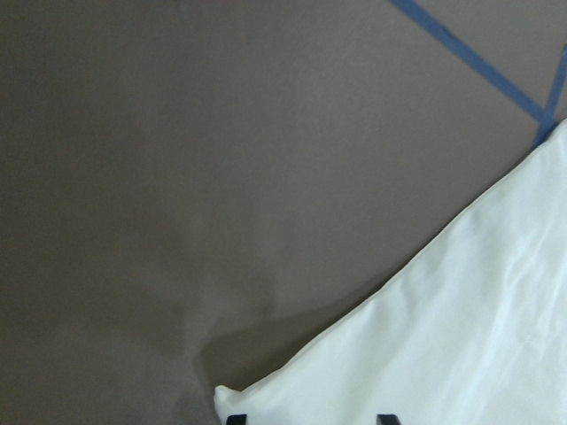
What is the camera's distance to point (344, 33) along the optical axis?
0.637ft

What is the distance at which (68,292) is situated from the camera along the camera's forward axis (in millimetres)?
162

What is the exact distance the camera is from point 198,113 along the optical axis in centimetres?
17.3

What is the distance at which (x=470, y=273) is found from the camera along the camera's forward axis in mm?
233

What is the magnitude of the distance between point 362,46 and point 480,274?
0.464 feet

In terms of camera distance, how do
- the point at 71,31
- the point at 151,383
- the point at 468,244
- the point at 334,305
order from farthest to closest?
1. the point at 468,244
2. the point at 334,305
3. the point at 151,383
4. the point at 71,31

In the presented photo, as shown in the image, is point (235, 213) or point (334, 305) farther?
point (334, 305)

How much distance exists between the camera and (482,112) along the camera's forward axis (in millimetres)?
229

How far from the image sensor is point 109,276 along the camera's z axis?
0.17m

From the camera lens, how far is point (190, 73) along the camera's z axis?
17.1 cm

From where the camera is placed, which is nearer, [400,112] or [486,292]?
[400,112]

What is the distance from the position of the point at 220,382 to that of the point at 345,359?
0.06m

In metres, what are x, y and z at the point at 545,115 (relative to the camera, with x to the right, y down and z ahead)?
(0.158, -0.060, 0.248)

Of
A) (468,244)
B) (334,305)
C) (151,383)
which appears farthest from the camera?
(468,244)

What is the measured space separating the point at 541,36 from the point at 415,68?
9.4cm

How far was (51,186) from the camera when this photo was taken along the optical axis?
0.516ft

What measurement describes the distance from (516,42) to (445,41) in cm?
5.2

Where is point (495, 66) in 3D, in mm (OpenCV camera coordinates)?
(118, -83, 230)

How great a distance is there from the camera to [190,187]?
0.17 m

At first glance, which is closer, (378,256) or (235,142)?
(235,142)

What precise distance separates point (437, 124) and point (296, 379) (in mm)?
148

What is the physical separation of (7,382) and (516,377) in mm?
266

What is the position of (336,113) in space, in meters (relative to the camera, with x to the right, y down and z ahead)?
(0.025, -0.048, 0.195)
